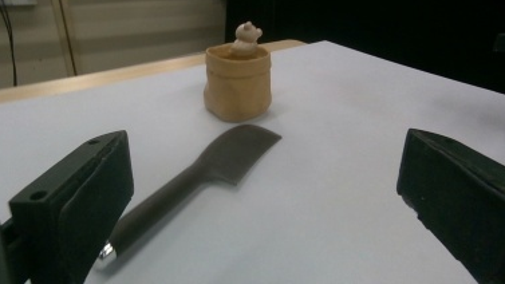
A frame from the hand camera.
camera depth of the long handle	246 mm
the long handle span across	18 mm
